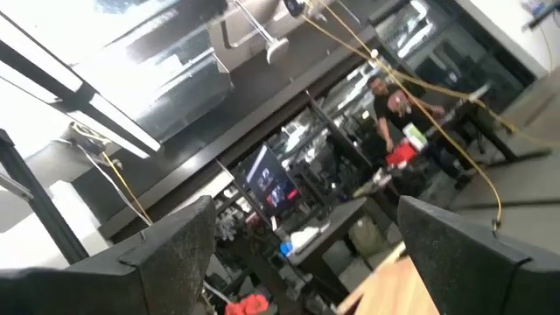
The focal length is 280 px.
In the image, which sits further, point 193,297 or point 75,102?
point 75,102

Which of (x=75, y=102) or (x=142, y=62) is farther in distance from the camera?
(x=142, y=62)

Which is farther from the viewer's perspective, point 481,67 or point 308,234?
point 481,67

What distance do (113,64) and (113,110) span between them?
1.713ft

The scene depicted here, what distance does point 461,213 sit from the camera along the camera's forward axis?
9.112 ft

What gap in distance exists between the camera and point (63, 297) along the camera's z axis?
4.0 centimetres

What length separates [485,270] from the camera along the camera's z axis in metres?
0.067

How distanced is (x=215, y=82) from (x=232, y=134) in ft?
2.204

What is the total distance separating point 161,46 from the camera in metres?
2.272

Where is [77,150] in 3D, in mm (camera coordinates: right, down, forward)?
(-2359, -80, 3180)

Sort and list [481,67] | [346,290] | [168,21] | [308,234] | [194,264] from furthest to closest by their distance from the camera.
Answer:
[481,67], [168,21], [308,234], [346,290], [194,264]

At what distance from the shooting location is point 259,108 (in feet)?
11.946

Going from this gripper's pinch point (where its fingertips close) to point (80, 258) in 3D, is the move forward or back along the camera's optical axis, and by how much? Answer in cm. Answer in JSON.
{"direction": "forward", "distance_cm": 61.4}

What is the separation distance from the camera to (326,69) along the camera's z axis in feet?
12.344

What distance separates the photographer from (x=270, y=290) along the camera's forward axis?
0.742m

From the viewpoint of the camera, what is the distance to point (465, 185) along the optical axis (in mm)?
3223

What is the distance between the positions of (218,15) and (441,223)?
269.6 centimetres

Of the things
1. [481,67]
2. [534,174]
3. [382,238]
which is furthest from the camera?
[481,67]

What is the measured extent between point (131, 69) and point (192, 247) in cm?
260.9

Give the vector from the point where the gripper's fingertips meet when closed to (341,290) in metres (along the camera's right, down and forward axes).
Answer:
(0.237, 0.566, 1.131)

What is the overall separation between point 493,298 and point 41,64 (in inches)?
66.25

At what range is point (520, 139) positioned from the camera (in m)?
3.069

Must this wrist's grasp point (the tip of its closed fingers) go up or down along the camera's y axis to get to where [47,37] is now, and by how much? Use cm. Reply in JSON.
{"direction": "up", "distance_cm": 73.5}

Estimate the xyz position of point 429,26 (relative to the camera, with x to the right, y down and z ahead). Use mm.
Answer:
(2353, -2151, 4601)

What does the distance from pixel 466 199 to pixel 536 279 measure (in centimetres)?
343.1

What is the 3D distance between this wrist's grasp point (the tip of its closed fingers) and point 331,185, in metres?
3.695

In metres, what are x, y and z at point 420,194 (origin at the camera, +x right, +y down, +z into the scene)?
(1.740, 0.473, 3.640)
